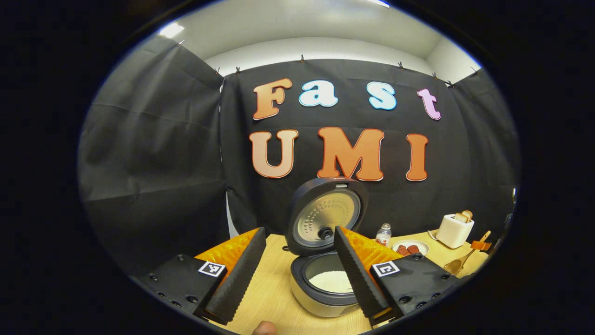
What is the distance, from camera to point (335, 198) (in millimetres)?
333

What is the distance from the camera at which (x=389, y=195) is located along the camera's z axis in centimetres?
69.6

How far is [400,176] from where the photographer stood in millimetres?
678

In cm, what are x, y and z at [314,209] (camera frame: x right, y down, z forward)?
(4.0, 10.2, 32.4)

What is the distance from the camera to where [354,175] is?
734 mm

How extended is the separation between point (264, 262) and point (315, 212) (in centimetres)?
44.5

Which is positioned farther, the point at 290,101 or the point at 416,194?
the point at 290,101

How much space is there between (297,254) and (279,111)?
0.854 meters

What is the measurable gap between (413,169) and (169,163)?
1.318m

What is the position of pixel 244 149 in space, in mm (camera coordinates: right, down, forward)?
(-371, -158, 994)

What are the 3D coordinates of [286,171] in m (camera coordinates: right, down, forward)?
(-0.059, 0.014, 0.846)

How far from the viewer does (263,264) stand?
509mm

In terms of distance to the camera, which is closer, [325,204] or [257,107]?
[325,204]

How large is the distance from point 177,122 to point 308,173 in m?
0.832

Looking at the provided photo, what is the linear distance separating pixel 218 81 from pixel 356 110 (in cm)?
112.1

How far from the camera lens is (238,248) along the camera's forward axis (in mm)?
98

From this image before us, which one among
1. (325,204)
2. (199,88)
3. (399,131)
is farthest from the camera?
(199,88)

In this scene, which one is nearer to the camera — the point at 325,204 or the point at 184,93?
the point at 325,204

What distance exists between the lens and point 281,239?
76.5 cm

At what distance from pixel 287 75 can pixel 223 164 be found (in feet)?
2.848

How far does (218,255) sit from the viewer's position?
0.083 metres

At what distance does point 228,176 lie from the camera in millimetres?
997

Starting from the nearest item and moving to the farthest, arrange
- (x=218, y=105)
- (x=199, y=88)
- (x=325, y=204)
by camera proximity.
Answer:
(x=325, y=204) < (x=199, y=88) < (x=218, y=105)
